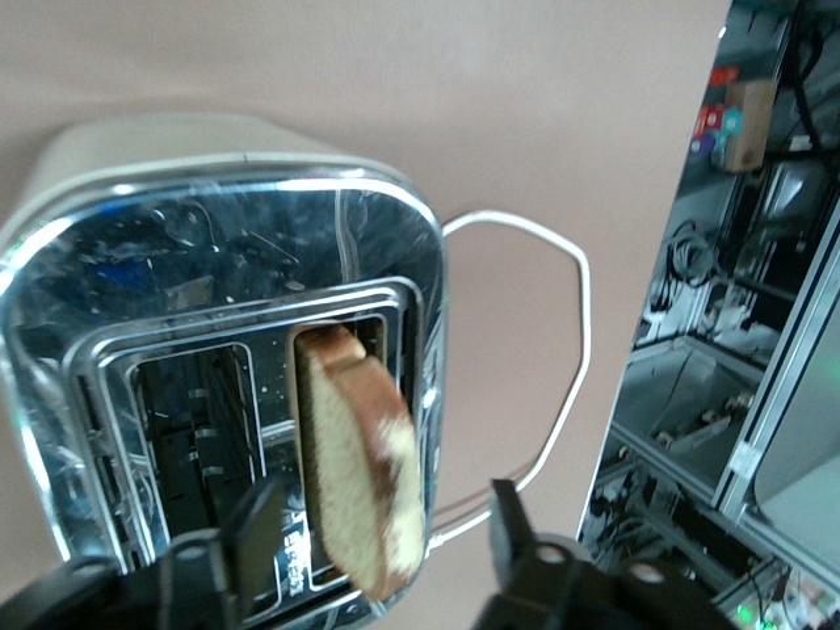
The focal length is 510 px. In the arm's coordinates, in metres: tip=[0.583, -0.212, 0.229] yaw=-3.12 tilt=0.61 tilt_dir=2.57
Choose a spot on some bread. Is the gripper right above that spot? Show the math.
Bread: at (360, 458)
Where the gripper would land: (372, 478)
Gap right in the picture ≈ -0.002 m
Gap up in the picture ≈ 0.005 m
Picture right, in the arm's axes = (cos(yaw), sin(yaw)) = (cos(-3.12), sin(-3.12)) = (-1.000, -0.022)
Picture up, in the arm's axes = (-sin(yaw), cos(yaw)) = (0.022, -1.000)
Move = gap right × picture right + gap up × picture up = -0.002 × (-1.000, -0.022) + 0.005 × (0.022, -1.000) = (0.002, -0.005) m
New position = tip + move = (0.583, -0.212) + (0.002, -0.005) = (0.585, -0.217) m
Length of the move = √(0.002² + (-0.005)²) = 0.005 m
Lined up (within 0.02 m)? 0.005 < 0.02, so yes
